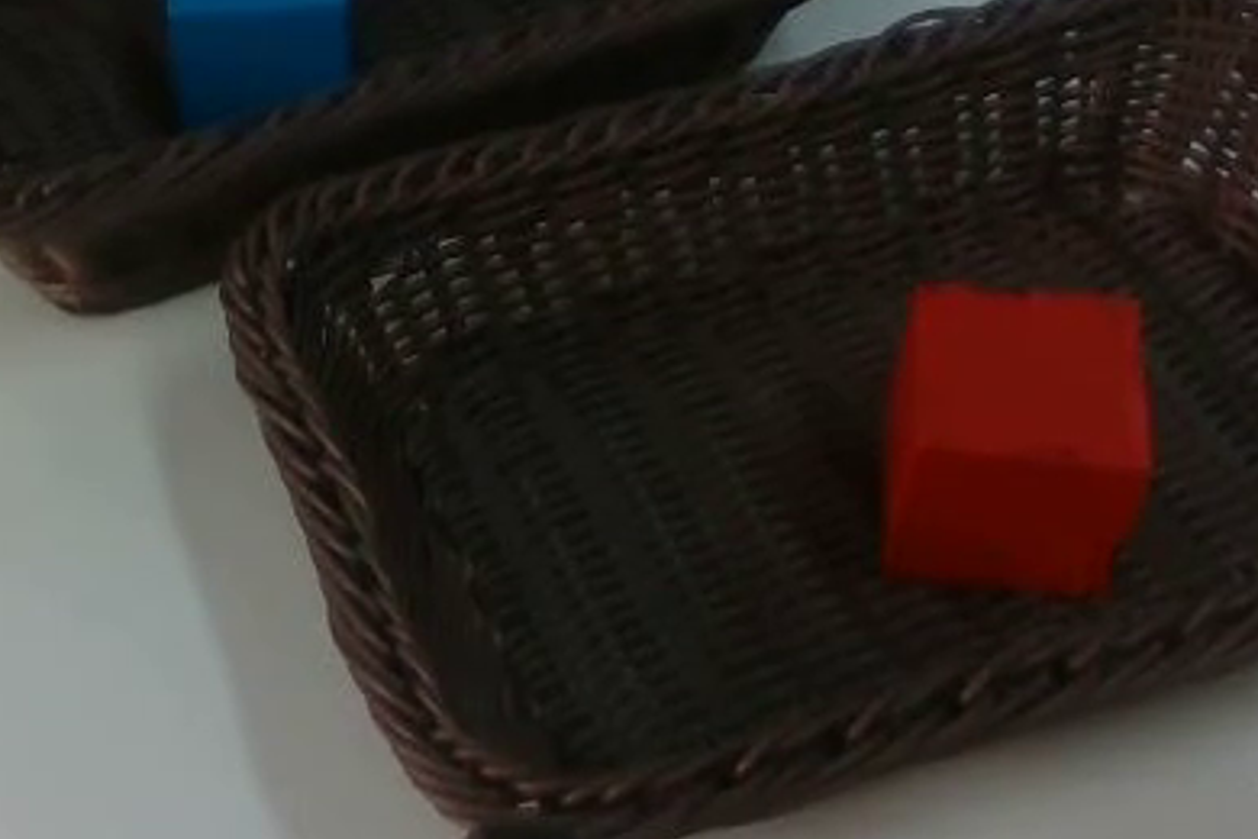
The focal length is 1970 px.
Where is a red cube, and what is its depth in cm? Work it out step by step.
Location: (1017, 479)
Edges: (1010, 588), (1030, 295)
Apparent size = √((1030 - 1010)² + (588 - 295)²) = 294 px
Real size ≈ 6.7 cm
Depth = focal length · real size / apparent size = 1970 · 6.7 / 294 = 44.9 cm
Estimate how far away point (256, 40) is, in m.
0.537
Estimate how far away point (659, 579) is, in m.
0.469
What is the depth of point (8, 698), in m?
0.470
